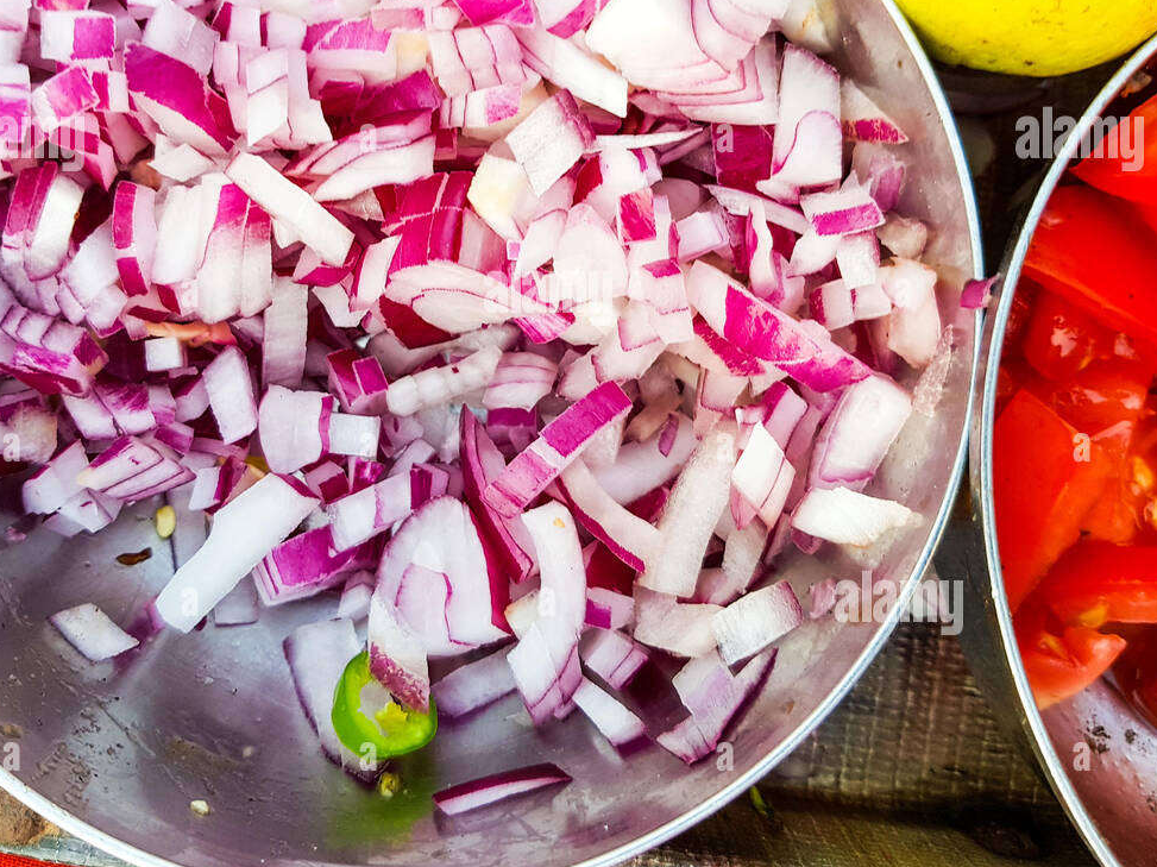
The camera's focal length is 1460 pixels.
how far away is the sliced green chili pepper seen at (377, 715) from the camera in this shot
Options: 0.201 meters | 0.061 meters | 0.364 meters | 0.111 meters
0.201 meters
